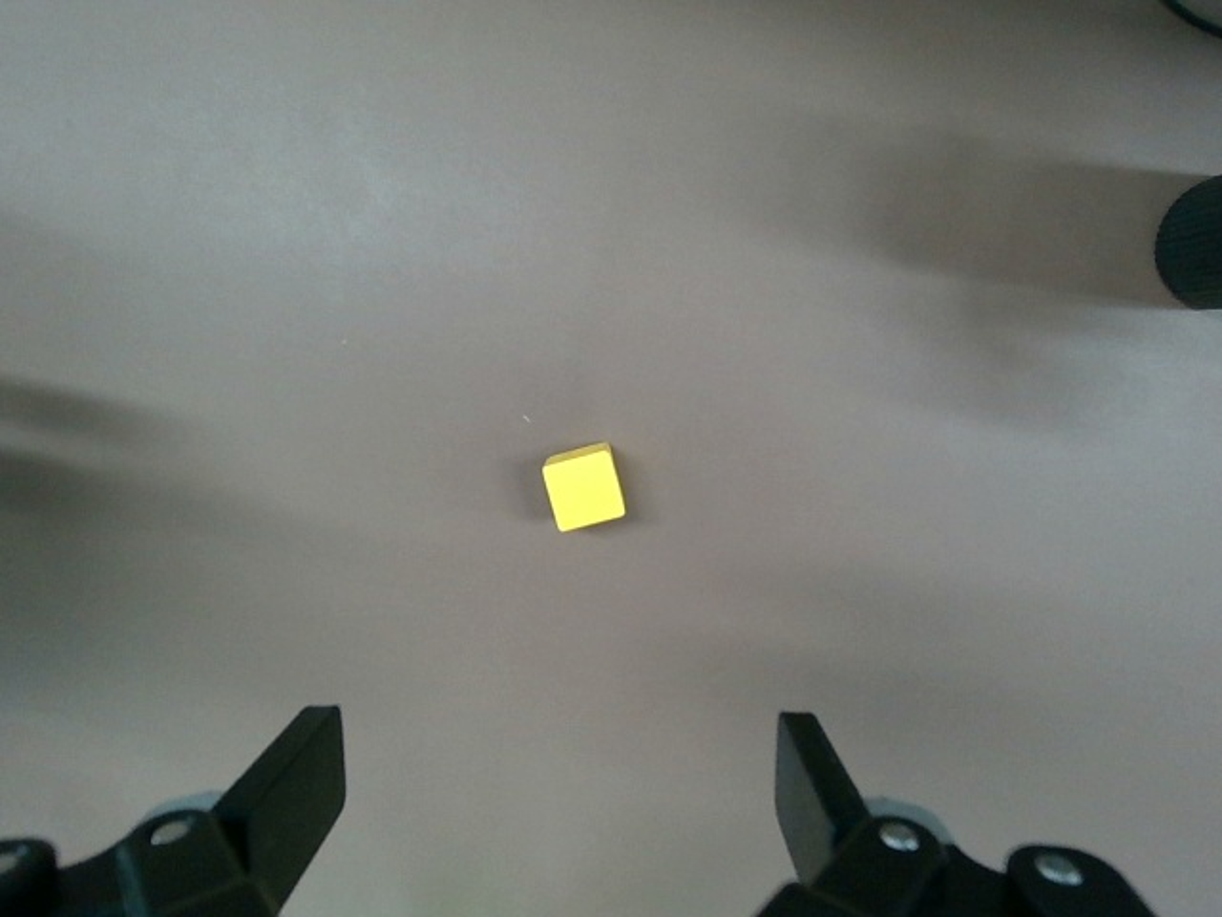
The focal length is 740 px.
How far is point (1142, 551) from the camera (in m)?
0.575
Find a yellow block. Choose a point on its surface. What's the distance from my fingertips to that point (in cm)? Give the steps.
Where the fingertips would meet: pixel (567, 730), depth ≈ 16.4 cm
Yellow block: pixel (583, 482), depth ≈ 52.7 cm
Forward = object depth - fingertip depth = 52.7 - 16.4 = 36.3 cm
Right of the fingertips ≈ -1.2 cm
Down from the fingertips ≈ -4.5 cm
Distance = sqrt(forward^2 + right^2 + down^2) = sqrt(36.3^2 + (-1.2)^2 + (-4.5)^2) = 36.6 cm
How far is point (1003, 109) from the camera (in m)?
0.528
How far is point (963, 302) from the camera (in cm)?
54.9
